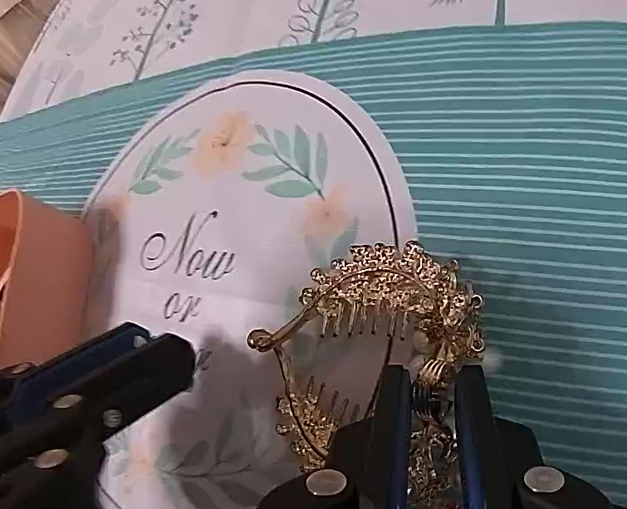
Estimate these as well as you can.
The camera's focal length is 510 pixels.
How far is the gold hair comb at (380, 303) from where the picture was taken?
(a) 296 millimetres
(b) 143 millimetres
b
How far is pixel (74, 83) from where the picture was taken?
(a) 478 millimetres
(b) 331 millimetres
b
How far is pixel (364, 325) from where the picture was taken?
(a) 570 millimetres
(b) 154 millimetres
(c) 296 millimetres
b
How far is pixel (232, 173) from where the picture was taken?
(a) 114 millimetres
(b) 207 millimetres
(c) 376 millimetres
b
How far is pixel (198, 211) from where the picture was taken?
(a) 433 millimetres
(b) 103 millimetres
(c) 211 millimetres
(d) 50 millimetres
c
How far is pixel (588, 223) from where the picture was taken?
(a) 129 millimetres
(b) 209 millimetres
a
